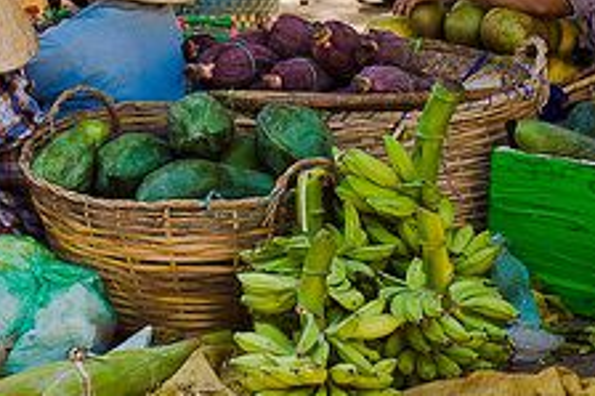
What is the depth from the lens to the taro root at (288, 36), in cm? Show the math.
Edge pixels: (268, 32), (313, 32)
Physical size parallel to the image plane ≈ 12.5 cm
Size in pixels = 313 - 268 = 45 px
Focal length ≈ 1830 px
Distance from the camera = focal length · physical size / size in pixels = 1830 · 12.5 / 45 = 508.3 cm
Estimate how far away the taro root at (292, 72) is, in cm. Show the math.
Edge pixels: (261, 80), (330, 81)
Physical size parallel to the image plane ≈ 18.0 cm
Size in pixels = √((330 - 261)² + (81 - 80)²) = 69 px
Distance from the camera = focal length · physical size / size in pixels = 1830 · 18.0 / 69 = 477.4 cm
